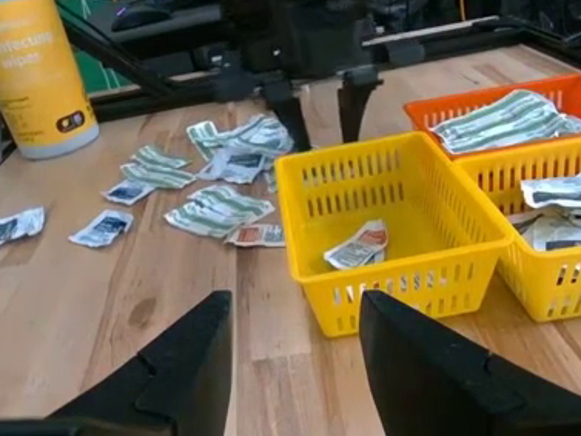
Can you measure the point at (410, 182) to the point at (74, 325)?
A) 26.6 cm B) 15.3 cm
=> A
Which one is closer up, the point at (569, 325) or the point at (80, 222)?
A) the point at (569, 325) B) the point at (80, 222)
=> A
Tell me which of the point at (179, 399) and the point at (358, 221) sits nearer to the lens.
A) the point at (358, 221) B) the point at (179, 399)
=> B
